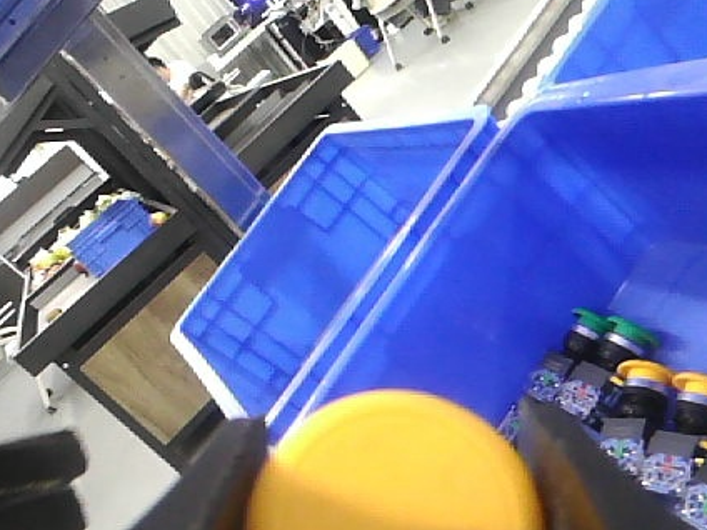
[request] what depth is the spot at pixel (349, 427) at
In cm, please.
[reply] Close to 10.9 cm.
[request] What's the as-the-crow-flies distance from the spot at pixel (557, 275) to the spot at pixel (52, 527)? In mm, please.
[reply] Somewhere around 398 mm.
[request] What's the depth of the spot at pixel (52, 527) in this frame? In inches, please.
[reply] Looks like 14.3 in.
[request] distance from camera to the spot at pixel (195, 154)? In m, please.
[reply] Maybe 0.989 m.
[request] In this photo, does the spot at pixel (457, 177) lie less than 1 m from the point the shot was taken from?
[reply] Yes.
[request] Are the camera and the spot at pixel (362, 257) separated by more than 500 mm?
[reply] Yes.
